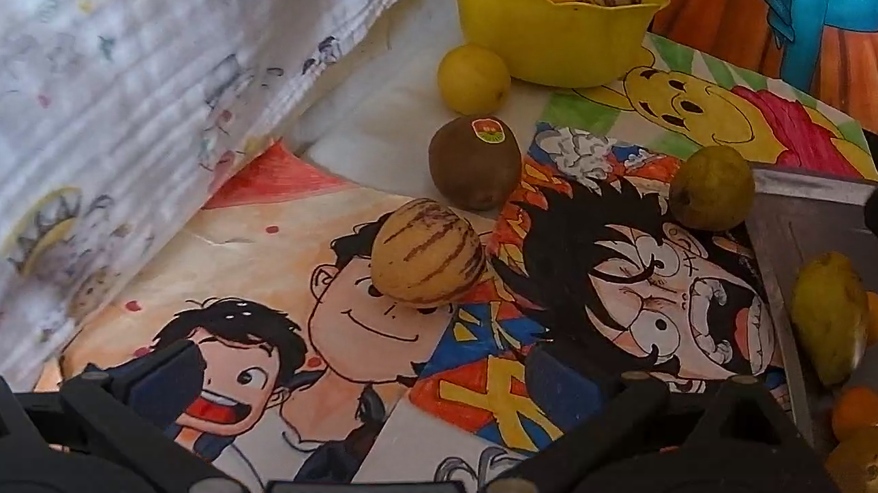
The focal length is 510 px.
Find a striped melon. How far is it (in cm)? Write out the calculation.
Location: (426, 252)
Edges: (380, 229), (472, 286)
Apparent size = √((472 − 380)² + (286 − 229)²) = 108 px
True size ≈ 5.0 cm
Distance from the camera = focal length × true size ÷ apparent size = 510 × 5.0 ÷ 108 = 23.6 cm
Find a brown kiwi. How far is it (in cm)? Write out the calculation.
Location: (475, 160)
Edges: (475, 116), (475, 210)
Apparent size = 210 − 116 = 94 px
True size ≈ 5.5 cm
Distance from the camera = focal length × true size ÷ apparent size = 510 × 5.5 ÷ 94 = 29.8 cm
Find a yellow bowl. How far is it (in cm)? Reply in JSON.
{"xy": [551, 43], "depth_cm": 35.9}
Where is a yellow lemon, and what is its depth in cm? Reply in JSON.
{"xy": [471, 77], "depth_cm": 35.6}
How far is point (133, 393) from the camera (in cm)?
9.8
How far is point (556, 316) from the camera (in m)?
0.24
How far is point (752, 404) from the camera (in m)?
0.07
